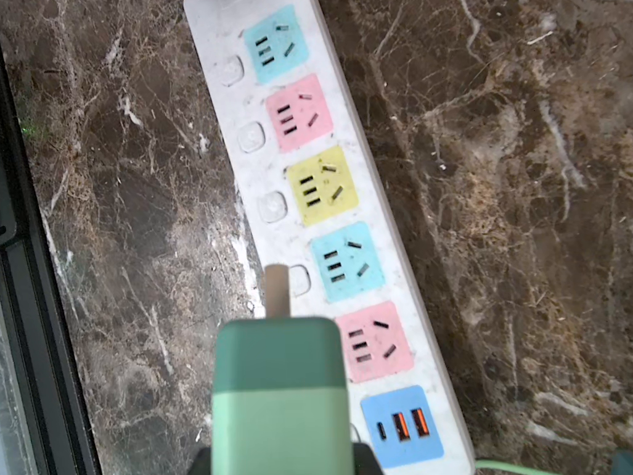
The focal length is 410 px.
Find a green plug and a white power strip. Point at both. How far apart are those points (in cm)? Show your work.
Green plug: pixel (283, 470), depth ≈ 7.4 cm
White power strip: pixel (307, 179), depth ≈ 23.6 cm
Difference across the image ≈ 6.9 cm
Depth difference = 23.6 - 7.4 = 16.2 cm
Straight-line distance = √(difference across the image² + depth difference²) = √(6.9² + 16.2²) = 17.6 cm
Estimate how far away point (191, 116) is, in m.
0.296
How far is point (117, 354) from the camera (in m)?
0.313
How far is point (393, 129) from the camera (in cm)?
24.9
